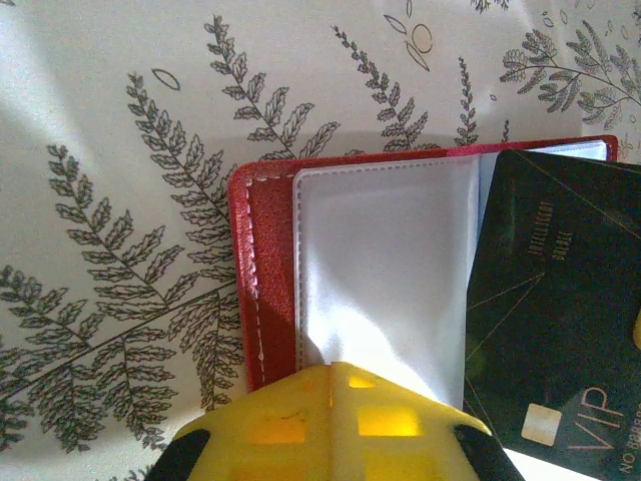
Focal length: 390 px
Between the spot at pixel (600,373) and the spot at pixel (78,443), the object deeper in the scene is the spot at pixel (600,373).
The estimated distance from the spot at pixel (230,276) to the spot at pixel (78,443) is 1.6 in.
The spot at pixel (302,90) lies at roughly 3.4 in from the camera.
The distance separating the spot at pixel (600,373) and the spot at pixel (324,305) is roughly 2.9 in.
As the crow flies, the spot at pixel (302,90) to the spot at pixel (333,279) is 1.7 in.
